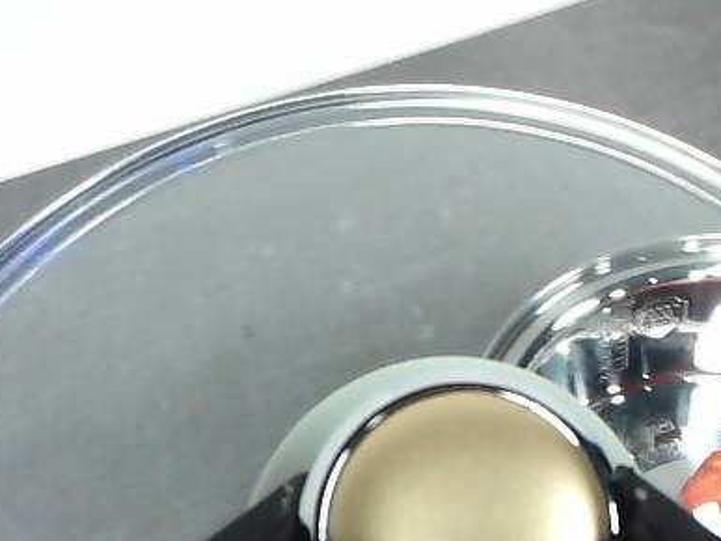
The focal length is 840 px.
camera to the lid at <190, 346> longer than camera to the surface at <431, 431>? yes
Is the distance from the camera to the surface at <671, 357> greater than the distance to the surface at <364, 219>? no
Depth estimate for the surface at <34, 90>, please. ~766 millimetres
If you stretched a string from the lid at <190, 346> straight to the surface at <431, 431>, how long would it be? ~531 millimetres
